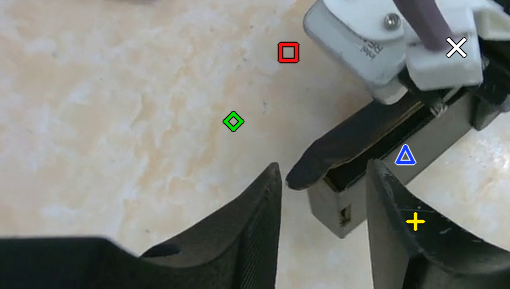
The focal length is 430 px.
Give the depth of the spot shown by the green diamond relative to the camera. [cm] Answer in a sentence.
The picture puts the spot shown by the green diamond at a depth of 32.3 centimetres.
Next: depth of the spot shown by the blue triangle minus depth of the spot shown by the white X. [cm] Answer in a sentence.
The depth of the spot shown by the blue triangle minus the depth of the spot shown by the white X comes out to 10.8 centimetres.
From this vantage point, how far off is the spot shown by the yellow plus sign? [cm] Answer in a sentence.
Looking through the camera, the spot shown by the yellow plus sign is about 9.0 centimetres away.
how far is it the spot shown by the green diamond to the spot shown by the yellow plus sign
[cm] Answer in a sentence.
Taking depth into account, the spot shown by the green diamond and the spot shown by the yellow plus sign are 24.0 centimetres apart.
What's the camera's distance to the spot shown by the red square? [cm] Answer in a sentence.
Along the camera's viewing axis, the spot shown by the red square is 32.6 centimetres out.
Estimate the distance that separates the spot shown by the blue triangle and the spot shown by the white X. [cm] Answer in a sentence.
The spot shown by the blue triangle and the spot shown by the white X sit about 11.5 centimetres from each other.
